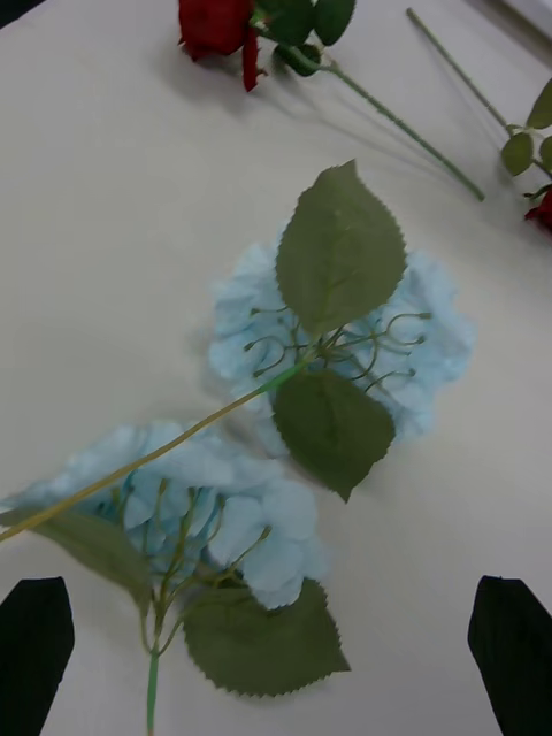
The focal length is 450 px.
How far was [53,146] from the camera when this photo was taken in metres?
0.347

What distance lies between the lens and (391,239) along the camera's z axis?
284mm

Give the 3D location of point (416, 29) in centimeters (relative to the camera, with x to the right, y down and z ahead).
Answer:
(17.0, -40.2, 52.8)

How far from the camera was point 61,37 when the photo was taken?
0.380m

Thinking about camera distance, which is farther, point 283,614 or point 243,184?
point 243,184

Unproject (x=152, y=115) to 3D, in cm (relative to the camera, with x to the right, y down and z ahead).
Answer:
(-10.4, -21.7, 38.3)

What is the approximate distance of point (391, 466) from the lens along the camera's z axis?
1.146 ft

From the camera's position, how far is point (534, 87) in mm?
563

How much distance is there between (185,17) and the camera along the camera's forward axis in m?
0.371

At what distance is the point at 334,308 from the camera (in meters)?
0.279

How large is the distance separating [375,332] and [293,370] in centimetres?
5.7

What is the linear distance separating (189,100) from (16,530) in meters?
0.369

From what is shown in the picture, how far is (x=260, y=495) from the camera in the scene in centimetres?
27.6

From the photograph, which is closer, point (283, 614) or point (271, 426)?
point (283, 614)

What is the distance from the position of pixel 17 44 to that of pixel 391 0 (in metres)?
0.423

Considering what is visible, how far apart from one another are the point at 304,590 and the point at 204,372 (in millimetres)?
162

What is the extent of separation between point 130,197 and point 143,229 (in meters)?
0.030

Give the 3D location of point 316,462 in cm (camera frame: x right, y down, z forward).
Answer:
(3.1, 6.9, 32.7)

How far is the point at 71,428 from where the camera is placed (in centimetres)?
29.2

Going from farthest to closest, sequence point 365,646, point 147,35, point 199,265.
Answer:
point 147,35, point 199,265, point 365,646

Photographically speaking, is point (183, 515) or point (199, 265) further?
point (199, 265)

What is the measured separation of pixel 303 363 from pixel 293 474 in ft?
0.291

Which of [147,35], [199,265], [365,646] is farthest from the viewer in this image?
[147,35]
